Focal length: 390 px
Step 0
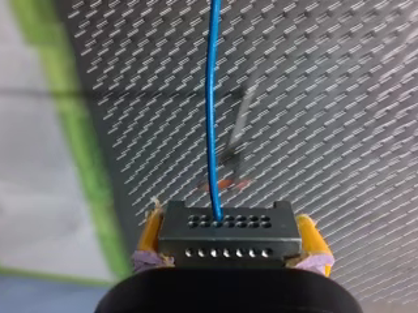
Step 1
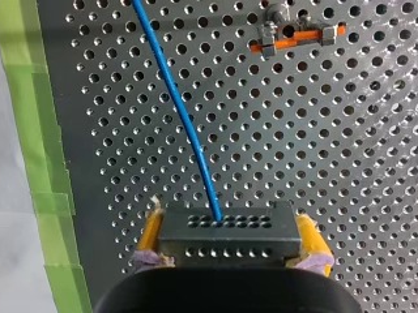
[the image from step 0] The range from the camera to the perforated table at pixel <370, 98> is 39 cm.
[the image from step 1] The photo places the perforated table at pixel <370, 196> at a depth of 37 cm.
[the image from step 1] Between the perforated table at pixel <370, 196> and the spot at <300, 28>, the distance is 22 cm.
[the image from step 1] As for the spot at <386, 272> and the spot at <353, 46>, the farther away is the spot at <386, 272>.
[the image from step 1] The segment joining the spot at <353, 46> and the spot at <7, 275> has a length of 44 cm.
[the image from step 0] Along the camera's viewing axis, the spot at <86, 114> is 49 cm out.
